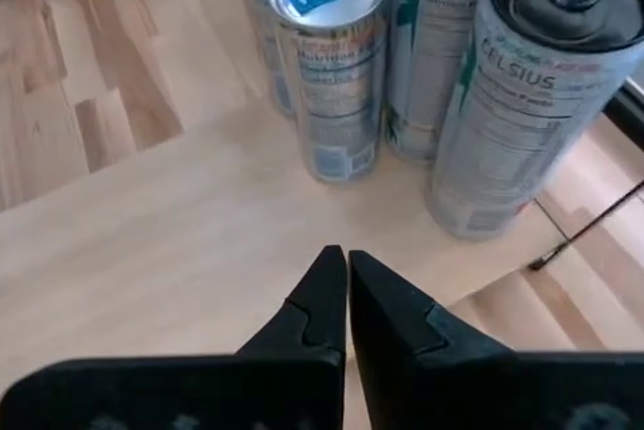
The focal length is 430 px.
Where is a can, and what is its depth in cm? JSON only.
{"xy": [570, 11], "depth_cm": 13.9}
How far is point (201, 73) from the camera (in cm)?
41.2
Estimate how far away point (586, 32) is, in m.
0.135
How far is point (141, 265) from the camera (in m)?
0.279
